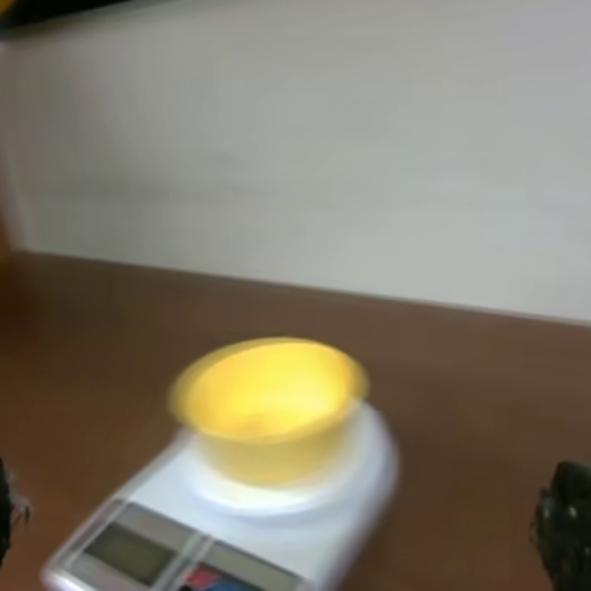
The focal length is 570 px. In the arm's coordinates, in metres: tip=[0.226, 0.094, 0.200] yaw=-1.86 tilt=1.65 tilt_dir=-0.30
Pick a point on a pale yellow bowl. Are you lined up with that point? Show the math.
Pale yellow bowl: at (266, 397)
Going straight down, the gripper lands: below the picture
Offset right in the picture ≈ -0.033 m
Offset up in the picture ≈ 0.292 m
Picture right, in the arm's axes = (cos(yaw), sin(yaw)) = (cos(-1.86), sin(-1.86)) = (-0.285, -0.958)
Picture up, in the arm's axes = (-sin(yaw), cos(yaw)) = (0.958, -0.285)
Move = offset right * picture right + offset up * picture up = -0.033 * (-0.285, -0.958) + 0.292 * (0.958, -0.285) = (0.289, -0.052) m
Goal = tip + move = (0.226, 0.094) + (0.289, -0.052) = (0.515, 0.042) m
Length of the move = sqrt(0.289^2 + (-0.052)^2) = 0.294 m
Lined up (within 0.02 m)? 0.294 >= 0.02, so no
